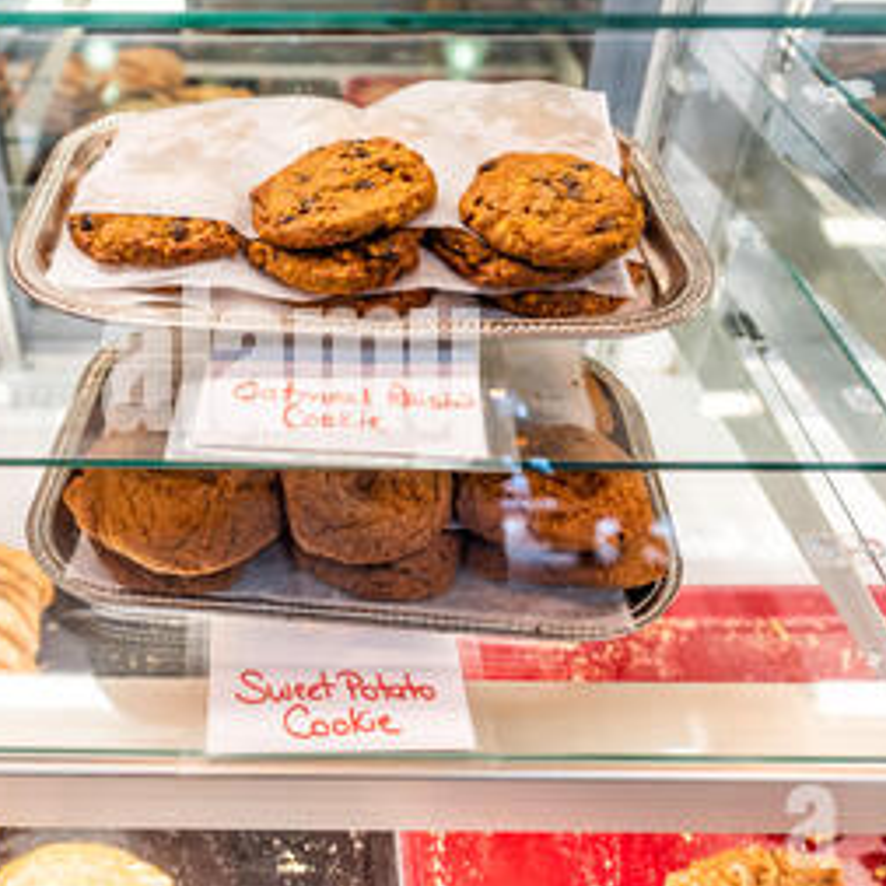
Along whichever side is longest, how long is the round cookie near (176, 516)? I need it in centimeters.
10.0 cm
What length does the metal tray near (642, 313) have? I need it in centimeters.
32.5 cm
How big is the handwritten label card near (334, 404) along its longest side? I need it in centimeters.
12.7 cm
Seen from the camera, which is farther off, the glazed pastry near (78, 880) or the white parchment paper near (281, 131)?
the glazed pastry
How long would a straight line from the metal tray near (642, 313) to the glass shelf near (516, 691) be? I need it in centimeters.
19.3 cm
